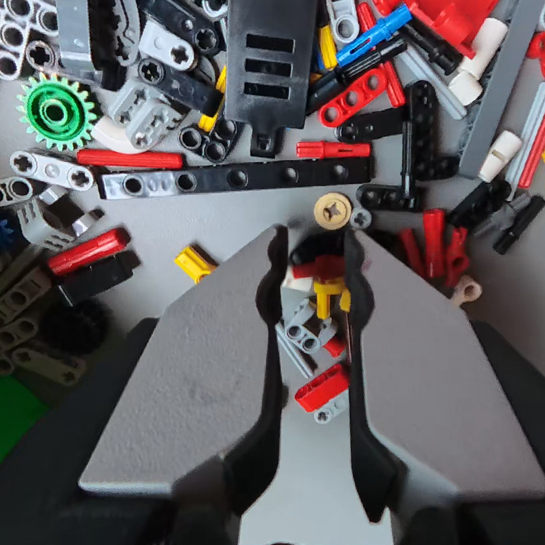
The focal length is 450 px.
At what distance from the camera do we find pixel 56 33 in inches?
5.16

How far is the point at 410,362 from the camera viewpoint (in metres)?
0.082

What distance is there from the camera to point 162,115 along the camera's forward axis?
0.441 feet

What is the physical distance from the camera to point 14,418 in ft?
0.535

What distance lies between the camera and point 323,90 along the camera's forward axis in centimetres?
13.2

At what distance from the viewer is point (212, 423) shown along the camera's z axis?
7.4cm

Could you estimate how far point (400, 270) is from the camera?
10.7cm

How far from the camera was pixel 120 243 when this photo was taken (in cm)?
15.4
